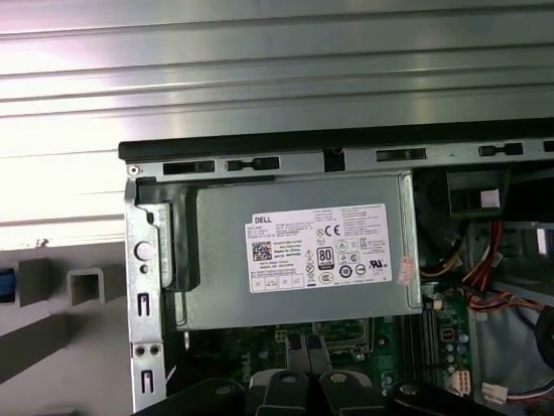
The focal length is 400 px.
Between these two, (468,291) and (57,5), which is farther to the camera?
(57,5)

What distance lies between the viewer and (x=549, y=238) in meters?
0.364

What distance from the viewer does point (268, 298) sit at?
0.216 m

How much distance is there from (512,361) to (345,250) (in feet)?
0.885

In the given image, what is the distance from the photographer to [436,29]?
0.383 metres

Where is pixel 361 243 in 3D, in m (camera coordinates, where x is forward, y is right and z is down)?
(0.217, 0.046, 0.019)

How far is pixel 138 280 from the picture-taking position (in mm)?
201

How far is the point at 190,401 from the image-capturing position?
0.320 ft

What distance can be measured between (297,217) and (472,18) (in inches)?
12.33

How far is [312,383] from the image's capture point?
12.0cm

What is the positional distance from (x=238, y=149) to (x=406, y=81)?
0.246 metres

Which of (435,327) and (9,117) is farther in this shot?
(9,117)

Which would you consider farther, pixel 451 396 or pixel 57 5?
pixel 57 5

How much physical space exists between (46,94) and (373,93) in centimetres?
31.3

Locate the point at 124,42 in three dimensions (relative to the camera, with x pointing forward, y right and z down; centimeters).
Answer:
(38.0, -14.7, -15.9)

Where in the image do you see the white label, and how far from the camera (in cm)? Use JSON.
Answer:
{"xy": [320, 247], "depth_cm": 21.7}

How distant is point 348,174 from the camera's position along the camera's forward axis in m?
0.216

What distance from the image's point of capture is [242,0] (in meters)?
0.382
